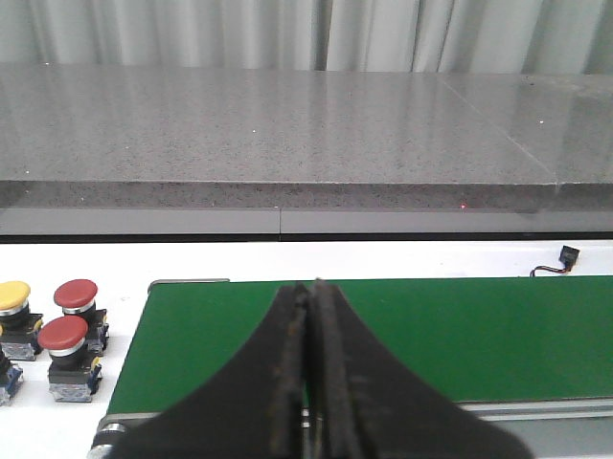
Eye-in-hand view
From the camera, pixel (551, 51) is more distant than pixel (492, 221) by 55.1 centimeters.
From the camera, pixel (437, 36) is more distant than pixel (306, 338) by 104.6 centimeters.
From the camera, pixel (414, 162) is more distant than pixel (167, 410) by 62.2 centimeters.
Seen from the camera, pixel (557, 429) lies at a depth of 38.1 centimeters.
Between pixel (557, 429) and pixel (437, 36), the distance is 98.4 centimeters.
